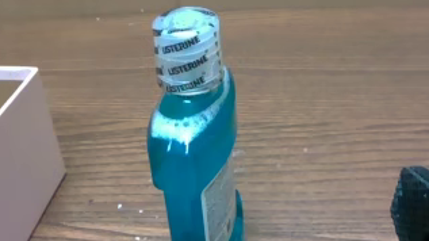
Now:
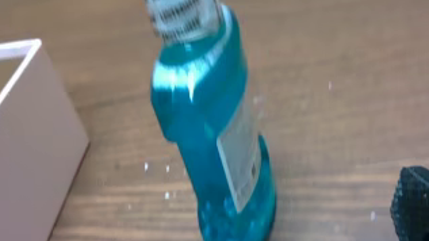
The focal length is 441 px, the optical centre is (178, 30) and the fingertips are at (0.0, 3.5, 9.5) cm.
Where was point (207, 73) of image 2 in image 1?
[203, 129]
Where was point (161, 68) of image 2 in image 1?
[161, 118]
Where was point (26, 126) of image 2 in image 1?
[12, 151]
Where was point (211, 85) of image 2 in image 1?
[205, 140]
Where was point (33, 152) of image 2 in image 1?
[13, 177]
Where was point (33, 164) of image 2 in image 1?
[11, 189]
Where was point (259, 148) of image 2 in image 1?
[235, 204]
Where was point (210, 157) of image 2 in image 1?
[192, 208]
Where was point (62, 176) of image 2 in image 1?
[36, 204]
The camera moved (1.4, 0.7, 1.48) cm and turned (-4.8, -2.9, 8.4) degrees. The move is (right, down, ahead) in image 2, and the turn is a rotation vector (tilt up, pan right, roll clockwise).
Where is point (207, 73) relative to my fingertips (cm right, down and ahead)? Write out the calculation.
Same point in image 1: (203, 129)
Lens distortion: small
Corrected for the turn = (203, 129) rotated by (4.8, 2.9, -8.4) degrees = (236, 85)
Disparity in x = 236 - 207 = 29 px
Pixels from centre = 236 - 178 = 58 px
Depth = (focal length * move right - pixels from centre * move ahead) / disparity = (441 * 1.4 - 58 * 1.48) / 29 = (617.4 - 85.84) / 29 = 531.56 / 29 = 18.3 cm
Right of the camera = (x - centre x) * depth / focal length = (207 - 178) * 18.3 / 441 = 1.2 cm
Down from the camera = (y - centre y) * depth / focal length = (73 - 30) * 18.3 / 441 = 1.8 cm
Offset = (right, down, depth) - fingertips = (1.2, 1.8, 18.3) - (0.0, 3.5, 9.5) = (1.2, -1.7, 8.8) cm
If I closed now, would that point be between the fingertips? no
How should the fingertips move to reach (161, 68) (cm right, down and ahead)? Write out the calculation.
Same point in image 1: (161, 118)
Lens distortion: small
Corrected for the turn = (161, 118) rotated by (4.8, 2.9, -8.4) degrees = (194, 80)
Disparity in x = 194 - 161 = 33 px
Pixels from centre = 194 - 178 = 16 px
Depth = (focal length * move right - pixels from centre * move ahead) / disparity = (441 * 1.4 - 16 * 1.48) / 33 = (617.4 - 23.68) / 33 = 593.72 / 33 = 18.0 cm
Right of the camera = (x - centre x) * depth / focal length = (161 - 178) * 18.0 / 441 = -0.7 cm
Down from the camera = (y - centre y) * depth / focal length = (68 - 30) * 18.0 / 441 = 1.6 cm
Offset = (right, down, depth) - fingertips = (-0.7, 1.6, 18.0) - (0.0, 3.5, 9.5) = (-0.7, -1.9, 8.5) cm
If I closed now, would that point be between the fingertips? no
